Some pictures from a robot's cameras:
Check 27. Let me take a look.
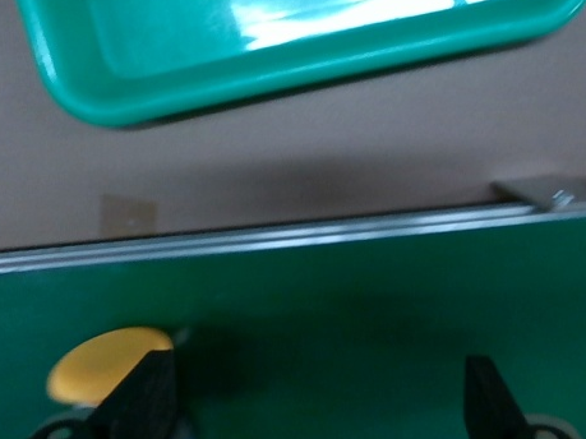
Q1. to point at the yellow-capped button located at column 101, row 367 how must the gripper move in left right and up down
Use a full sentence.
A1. Aiming the tool tip at the yellow-capped button located at column 101, row 367 without moving forward requires 7.7 cm left and 0.3 cm down.

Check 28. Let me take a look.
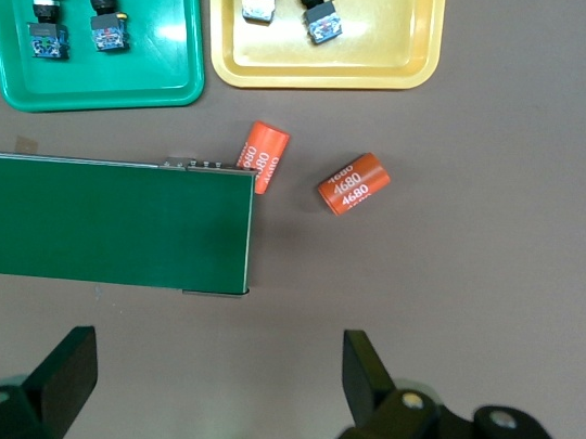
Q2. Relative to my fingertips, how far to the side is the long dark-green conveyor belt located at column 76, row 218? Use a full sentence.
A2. Laterally, the long dark-green conveyor belt located at column 76, row 218 lies away from the gripper tips by 19.3 cm left.

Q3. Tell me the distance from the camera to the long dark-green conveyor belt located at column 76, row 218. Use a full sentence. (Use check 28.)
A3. The long dark-green conveyor belt located at column 76, row 218 is at a depth of 49.7 cm.

